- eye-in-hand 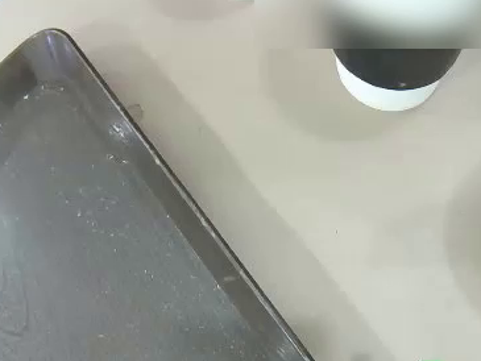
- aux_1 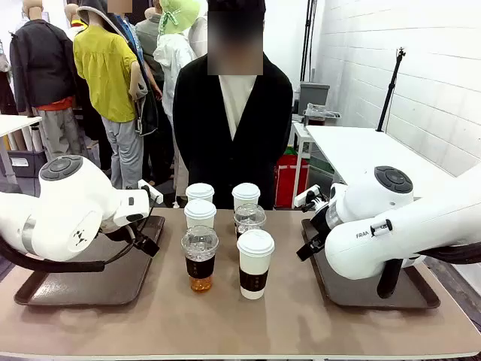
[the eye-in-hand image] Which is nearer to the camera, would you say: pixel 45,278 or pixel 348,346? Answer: pixel 348,346
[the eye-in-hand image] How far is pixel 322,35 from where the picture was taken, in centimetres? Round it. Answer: roughly 27 centimeters
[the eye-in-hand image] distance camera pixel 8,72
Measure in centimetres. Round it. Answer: roughly 29 centimeters
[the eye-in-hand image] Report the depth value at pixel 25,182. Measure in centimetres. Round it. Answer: roughly 29 centimeters
